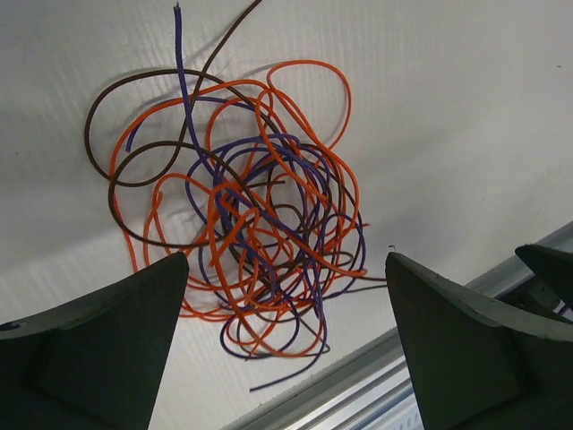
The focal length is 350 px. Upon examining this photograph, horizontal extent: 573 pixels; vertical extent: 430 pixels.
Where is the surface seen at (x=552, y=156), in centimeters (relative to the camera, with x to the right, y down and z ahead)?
(24.4, -6.0, 29.4)

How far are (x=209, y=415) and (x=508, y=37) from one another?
329 millimetres

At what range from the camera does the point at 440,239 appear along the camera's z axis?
27.8cm

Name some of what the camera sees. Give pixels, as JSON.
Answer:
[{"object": "wires", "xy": [251, 216]}]

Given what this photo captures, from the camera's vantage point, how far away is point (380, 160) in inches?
8.63

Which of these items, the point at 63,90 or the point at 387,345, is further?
the point at 387,345

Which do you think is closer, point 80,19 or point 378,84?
point 80,19

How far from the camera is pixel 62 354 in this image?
7.2cm

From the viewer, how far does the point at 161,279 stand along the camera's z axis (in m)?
0.124

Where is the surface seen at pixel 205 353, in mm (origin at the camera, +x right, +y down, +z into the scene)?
(-44, 81, 220)

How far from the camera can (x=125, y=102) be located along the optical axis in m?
0.151

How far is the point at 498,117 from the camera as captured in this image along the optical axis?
24.8 cm

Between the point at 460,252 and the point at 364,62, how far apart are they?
0.633 ft

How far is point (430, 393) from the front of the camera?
10.4 cm

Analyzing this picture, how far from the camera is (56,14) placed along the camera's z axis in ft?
0.430

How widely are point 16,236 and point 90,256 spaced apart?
30 millimetres

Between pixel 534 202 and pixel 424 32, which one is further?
pixel 534 202

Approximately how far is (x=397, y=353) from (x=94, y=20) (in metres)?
0.329
